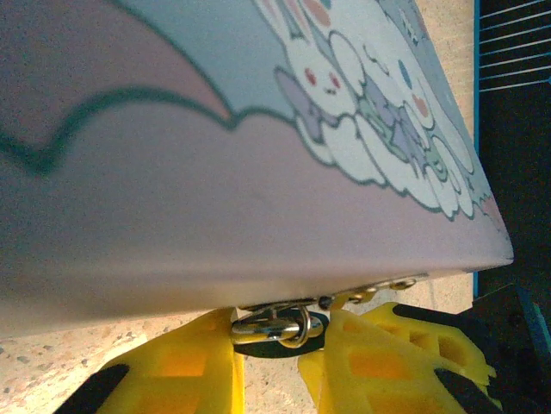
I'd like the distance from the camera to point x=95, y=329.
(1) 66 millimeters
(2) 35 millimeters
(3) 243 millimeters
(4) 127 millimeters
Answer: 4
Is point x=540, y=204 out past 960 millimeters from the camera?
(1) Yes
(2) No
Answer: 2
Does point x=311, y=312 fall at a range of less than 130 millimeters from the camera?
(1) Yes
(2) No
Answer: 1
